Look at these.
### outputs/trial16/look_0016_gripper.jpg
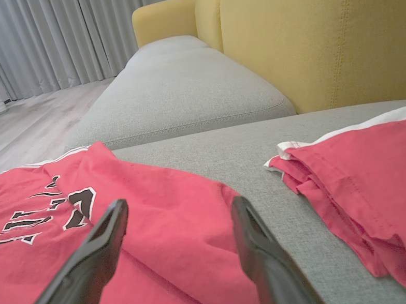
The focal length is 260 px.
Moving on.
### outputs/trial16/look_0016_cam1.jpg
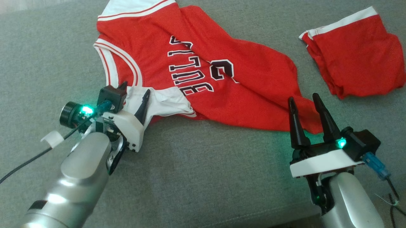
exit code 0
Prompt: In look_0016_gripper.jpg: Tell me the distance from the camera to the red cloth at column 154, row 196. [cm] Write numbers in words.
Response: twenty centimetres

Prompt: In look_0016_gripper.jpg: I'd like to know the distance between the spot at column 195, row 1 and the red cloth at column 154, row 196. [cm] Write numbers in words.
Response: two hundred sixty-five centimetres

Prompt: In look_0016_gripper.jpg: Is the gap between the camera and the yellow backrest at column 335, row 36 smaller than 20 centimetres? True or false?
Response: false

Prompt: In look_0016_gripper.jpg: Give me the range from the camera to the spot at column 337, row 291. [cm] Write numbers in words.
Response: fifteen centimetres

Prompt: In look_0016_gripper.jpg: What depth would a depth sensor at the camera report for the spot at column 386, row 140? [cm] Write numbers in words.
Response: twenty-three centimetres

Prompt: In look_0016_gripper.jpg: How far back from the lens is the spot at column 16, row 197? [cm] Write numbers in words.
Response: twenty-eight centimetres

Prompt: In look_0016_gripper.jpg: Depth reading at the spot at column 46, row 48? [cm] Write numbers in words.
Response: three hundred twenty centimetres

